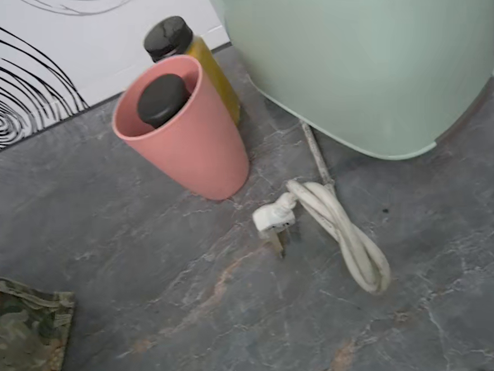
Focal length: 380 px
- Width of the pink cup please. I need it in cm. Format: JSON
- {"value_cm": 7.0}
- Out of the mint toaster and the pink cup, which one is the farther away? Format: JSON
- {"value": "pink cup"}
